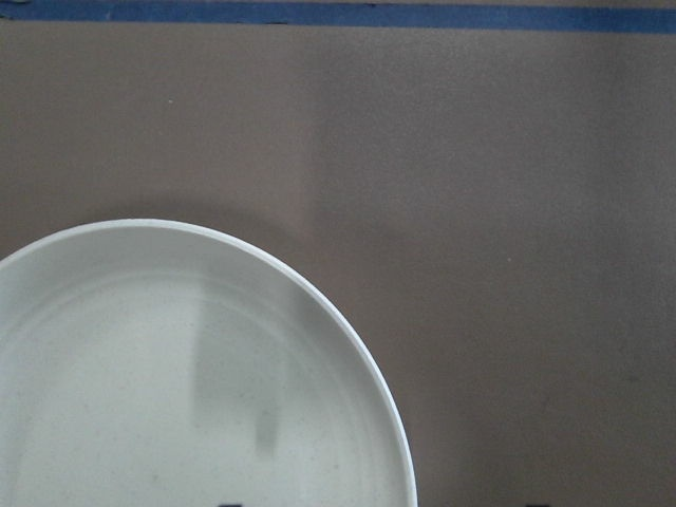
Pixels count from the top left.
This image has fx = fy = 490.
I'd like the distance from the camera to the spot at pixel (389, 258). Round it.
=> 8 inches
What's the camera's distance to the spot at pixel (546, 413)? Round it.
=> 7 inches
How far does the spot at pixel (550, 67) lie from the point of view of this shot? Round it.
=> 8 inches
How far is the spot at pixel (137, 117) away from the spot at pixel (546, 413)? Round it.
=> 8 inches
